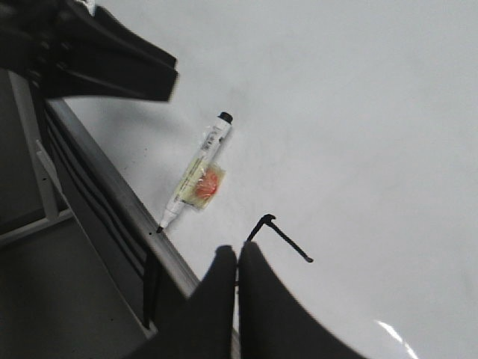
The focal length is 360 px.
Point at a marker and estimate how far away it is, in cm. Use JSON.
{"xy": [205, 156], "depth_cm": 34.8}
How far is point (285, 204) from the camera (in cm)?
33.0
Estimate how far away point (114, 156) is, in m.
0.427
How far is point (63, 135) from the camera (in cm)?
57.3
